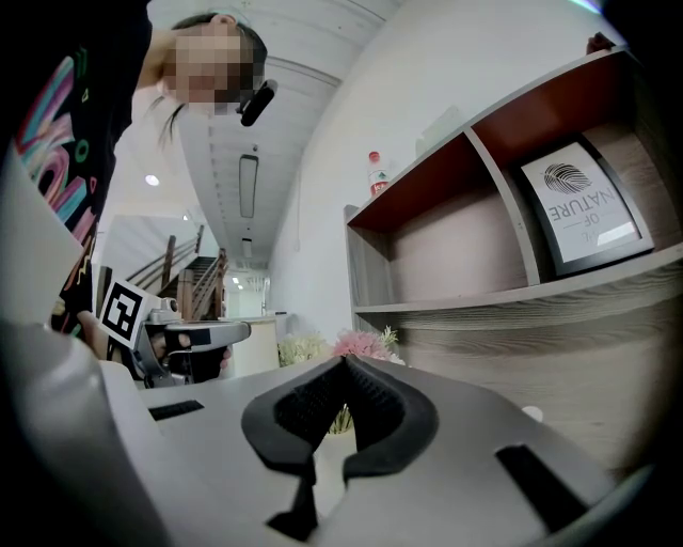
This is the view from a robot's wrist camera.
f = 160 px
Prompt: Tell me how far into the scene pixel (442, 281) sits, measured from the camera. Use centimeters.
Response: 32.1 cm

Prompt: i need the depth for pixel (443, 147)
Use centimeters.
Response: 18.4 cm

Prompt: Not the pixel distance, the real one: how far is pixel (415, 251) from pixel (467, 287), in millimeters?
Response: 152 mm

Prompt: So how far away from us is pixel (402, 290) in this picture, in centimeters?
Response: 41.1 cm

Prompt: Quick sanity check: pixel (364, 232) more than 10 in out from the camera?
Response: yep

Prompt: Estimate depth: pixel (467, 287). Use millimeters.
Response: 271 mm

